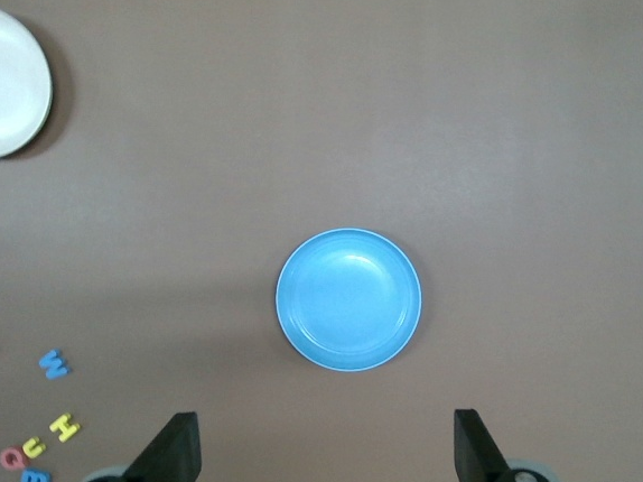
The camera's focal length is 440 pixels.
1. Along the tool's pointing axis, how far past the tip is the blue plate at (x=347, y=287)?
44.0 cm.
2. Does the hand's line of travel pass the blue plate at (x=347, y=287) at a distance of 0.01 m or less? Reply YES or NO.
NO
